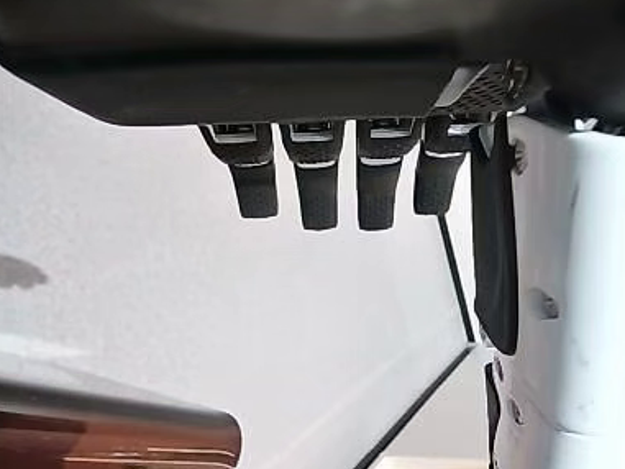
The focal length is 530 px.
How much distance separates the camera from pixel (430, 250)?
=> Approximately 136.6 centimetres.
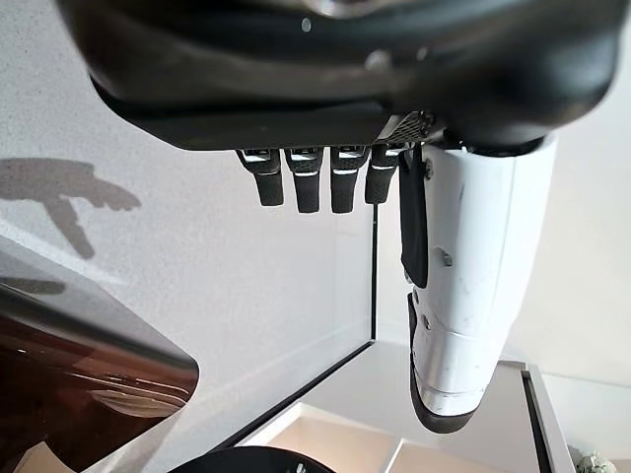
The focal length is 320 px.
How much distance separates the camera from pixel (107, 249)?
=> Approximately 50.3 centimetres.
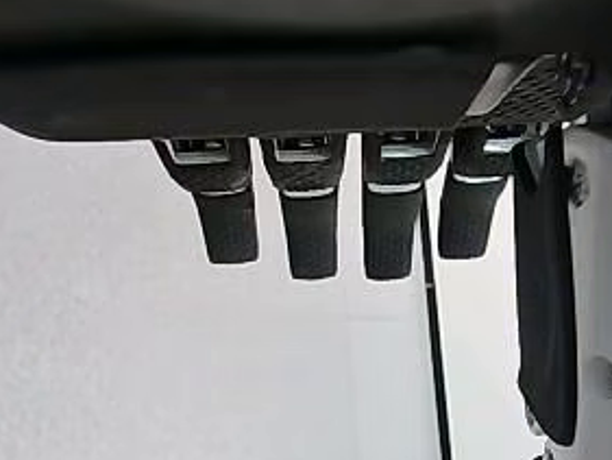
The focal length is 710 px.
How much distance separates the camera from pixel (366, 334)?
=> Approximately 118.3 centimetres.
